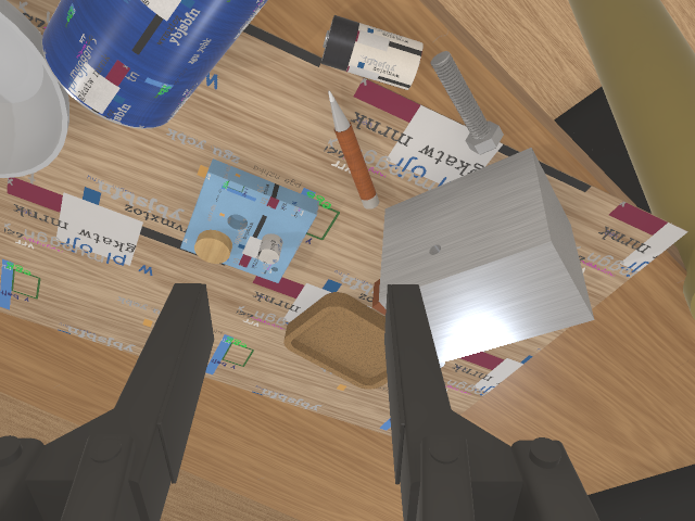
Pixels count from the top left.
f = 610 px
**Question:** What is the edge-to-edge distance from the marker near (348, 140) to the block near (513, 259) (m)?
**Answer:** 0.010

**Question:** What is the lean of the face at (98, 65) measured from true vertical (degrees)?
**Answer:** 80

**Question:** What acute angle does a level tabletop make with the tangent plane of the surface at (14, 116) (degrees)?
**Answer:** 39

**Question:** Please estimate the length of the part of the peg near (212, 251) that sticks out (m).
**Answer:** 0.009

